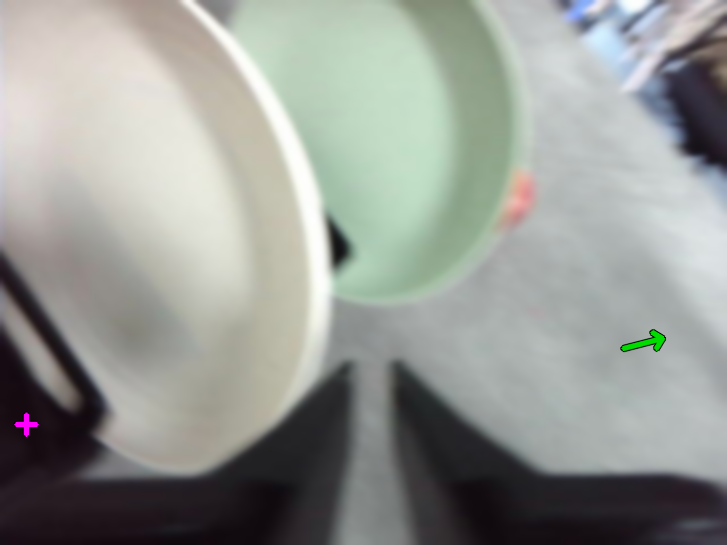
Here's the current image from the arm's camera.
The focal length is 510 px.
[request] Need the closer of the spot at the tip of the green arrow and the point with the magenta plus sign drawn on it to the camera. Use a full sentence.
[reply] The nearer to the camera, of the spot at the tip of the green arrow and the point with the magenta plus sign drawn on it, is the point with the magenta plus sign drawn on it.
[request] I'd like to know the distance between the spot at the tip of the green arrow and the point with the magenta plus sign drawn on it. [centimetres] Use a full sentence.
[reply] The segment joining the spot at the tip of the green arrow and the point with the magenta plus sign drawn on it has a length of 53.7 cm.
